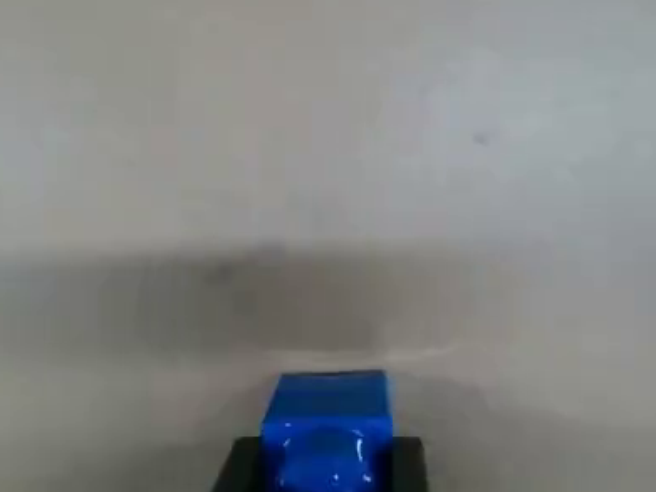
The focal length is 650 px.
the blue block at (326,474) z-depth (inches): 5.4
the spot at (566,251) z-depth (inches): 7.3
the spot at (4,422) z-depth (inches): 8.1
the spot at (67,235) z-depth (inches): 7.9
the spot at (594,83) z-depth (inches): 7.2
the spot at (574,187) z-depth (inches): 7.3
